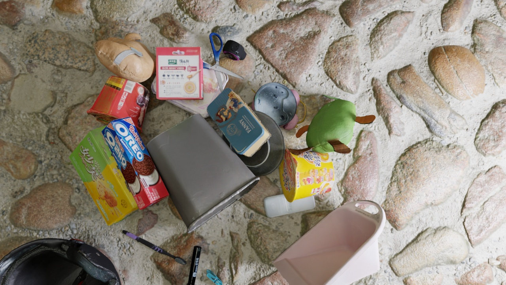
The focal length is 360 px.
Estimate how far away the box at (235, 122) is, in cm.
88.5
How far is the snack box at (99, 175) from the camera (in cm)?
89.1
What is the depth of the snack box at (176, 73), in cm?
90.8
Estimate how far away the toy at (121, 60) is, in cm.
91.1
